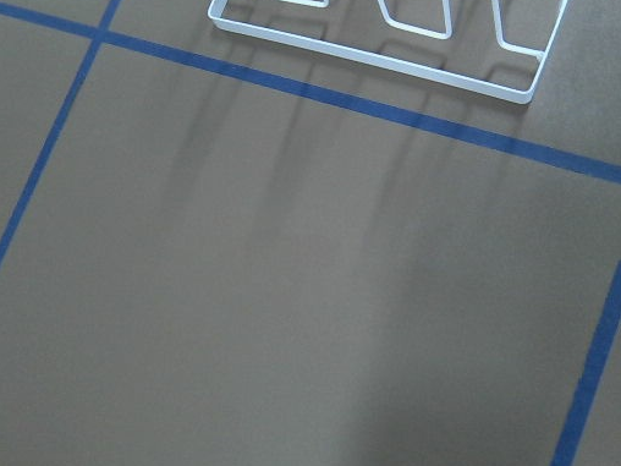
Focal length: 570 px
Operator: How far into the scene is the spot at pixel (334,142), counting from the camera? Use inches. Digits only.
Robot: 14.5
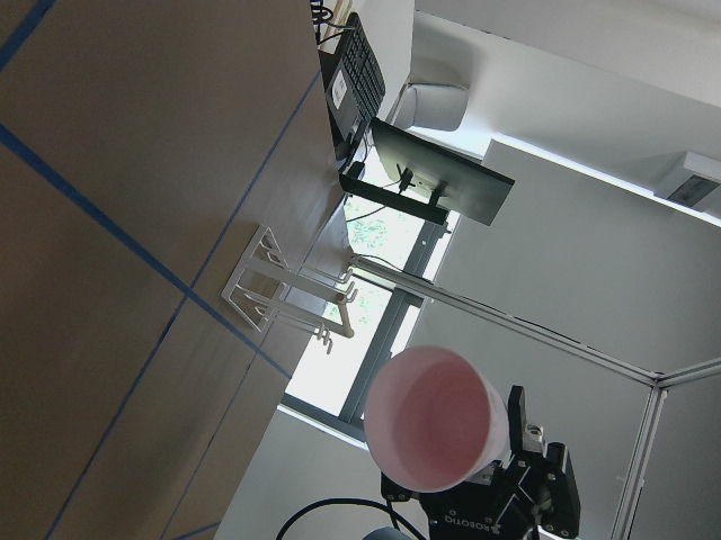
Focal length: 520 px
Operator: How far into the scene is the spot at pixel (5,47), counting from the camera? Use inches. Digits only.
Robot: 13.1
